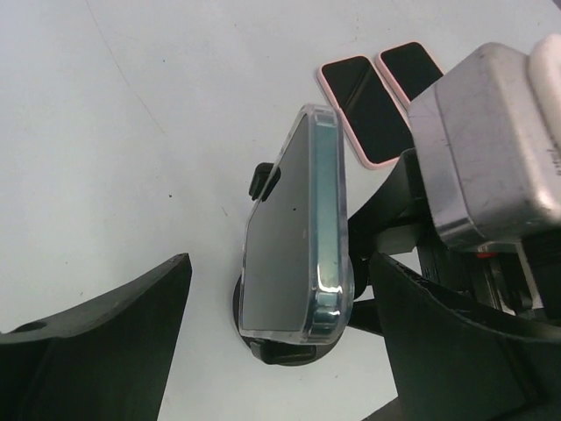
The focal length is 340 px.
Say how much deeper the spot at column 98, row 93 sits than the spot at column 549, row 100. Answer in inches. 12.4 inches
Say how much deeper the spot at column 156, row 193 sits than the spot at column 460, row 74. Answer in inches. 11.0 inches
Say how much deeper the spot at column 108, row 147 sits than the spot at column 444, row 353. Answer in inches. 10.9 inches
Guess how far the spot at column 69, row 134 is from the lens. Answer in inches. 14.0 inches
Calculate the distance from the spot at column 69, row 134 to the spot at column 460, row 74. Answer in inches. 15.4 inches
